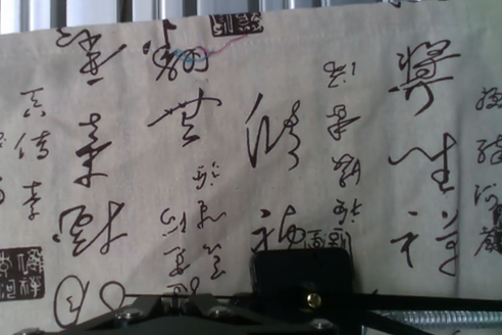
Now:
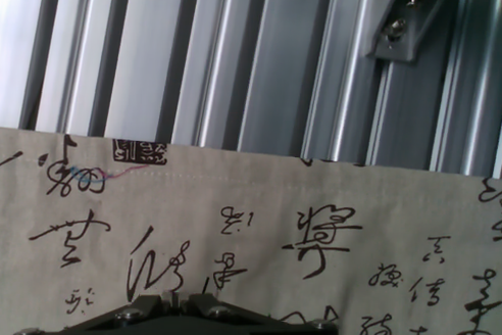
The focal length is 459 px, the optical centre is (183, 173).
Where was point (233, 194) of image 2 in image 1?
[332, 48]
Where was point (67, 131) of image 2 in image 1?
[163, 16]
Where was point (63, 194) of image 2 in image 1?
[171, 78]
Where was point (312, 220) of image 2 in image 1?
[411, 59]
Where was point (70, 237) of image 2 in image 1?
[186, 117]
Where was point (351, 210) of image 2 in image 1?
[446, 42]
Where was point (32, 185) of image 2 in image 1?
[141, 74]
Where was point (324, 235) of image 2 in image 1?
[426, 71]
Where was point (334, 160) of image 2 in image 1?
[419, 0]
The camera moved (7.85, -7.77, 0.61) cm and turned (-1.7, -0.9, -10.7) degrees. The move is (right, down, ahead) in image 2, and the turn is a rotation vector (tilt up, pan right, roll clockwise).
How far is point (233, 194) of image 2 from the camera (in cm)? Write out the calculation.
Same point in image 1: (332, 48)
Lens distortion: small
With the camera's turn undone = (332, 48) rotated by (1.7, 0.9, 10.7) degrees = (363, 64)
Shift in x = 363 - 233 = 130 px
Pixels from centre = 363 - 183 = 180 px
Depth = (focal length * move right - pixels from centre * move ahead) / shift = (459 * 7.85 - 180 * 0.61) / 130 = (3603.15 - 109.8) / 130 = 3493.35 / 130 = 26.9 cm
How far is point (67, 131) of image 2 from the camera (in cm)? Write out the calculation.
Same point in image 1: (163, 16)
Lens distortion: small
With the camera's turn undone = (163, 16) rotated by (1.7, 0.9, 10.7) degrees = (201, 0)
Shift in x = 201 - 67 = 134 px
Pixels from centre = 201 - 183 = 18 px
Depth = (focal length * move right - pixels from centre * move ahead) / shift = (459 * 7.85 - 18 * 0.61) / 134 = (3603.15 - 10.98) / 134 = 3592.17 / 134 = 26.8 cm
